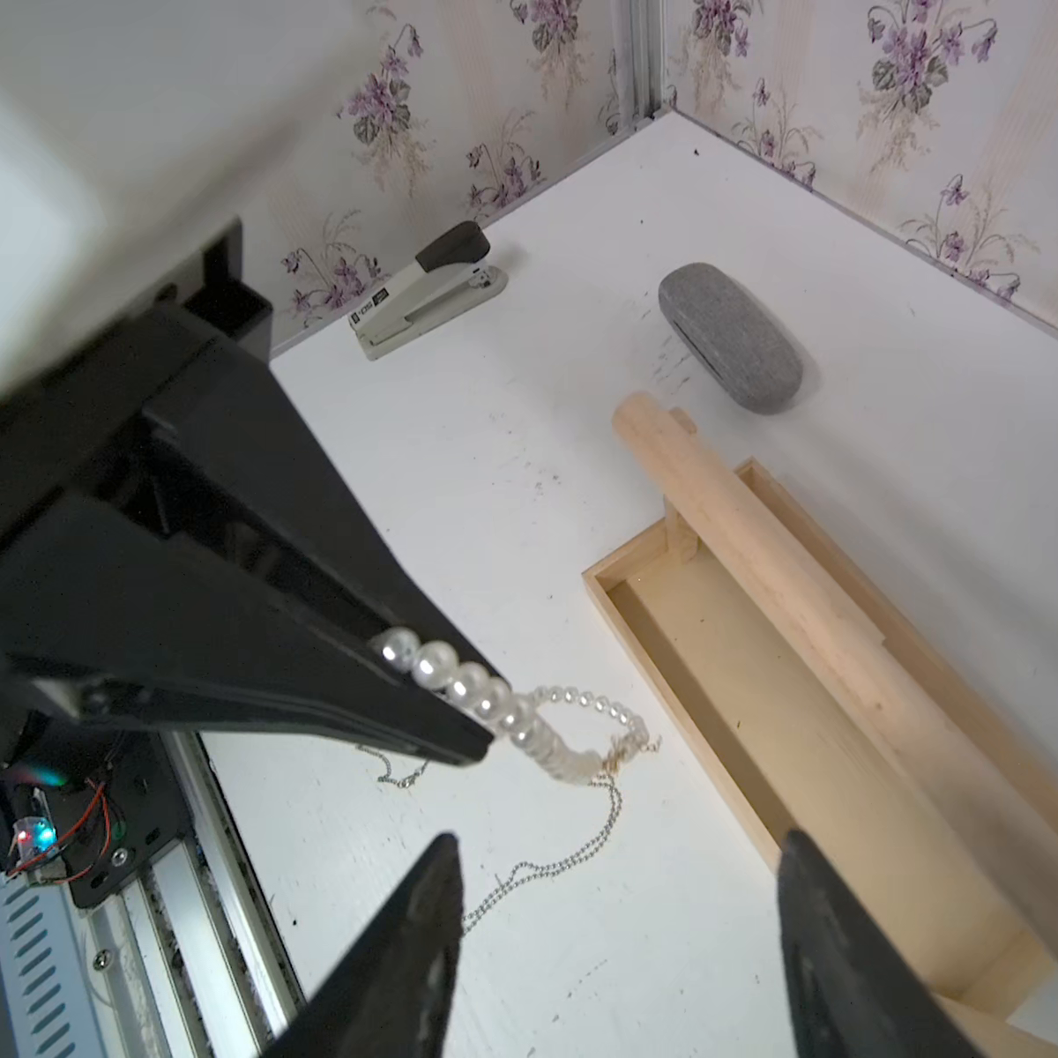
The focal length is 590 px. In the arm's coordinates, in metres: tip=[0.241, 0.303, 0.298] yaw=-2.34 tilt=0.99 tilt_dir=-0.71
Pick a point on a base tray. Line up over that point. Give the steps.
Base tray: at (721, 713)
Where the gripper would land: (655, 889)
Gap right in the picture ≈ 0.046 m
Gap up in the picture ≈ 0.093 m
Picture right, in the arm's axes = (cos(yaw), sin(yaw)) = (cos(-2.34), sin(-2.34)) = (-0.696, -0.718)
Picture up, in the arm's axes = (-sin(yaw), cos(yaw)) = (0.718, -0.696)
Move = gap right * picture right + gap up * picture up = 0.046 * (-0.696, -0.718) + 0.093 * (0.718, -0.696) = (0.035, -0.098) m
New position = tip + move = (0.241, 0.303) + (0.035, -0.098) = (0.276, 0.205) m
Length of the move = sqrt(0.035^2 + (-0.098)^2) = 0.104 m
Already lined up (within 0.02 m)? 0.104 >= 0.02, so no
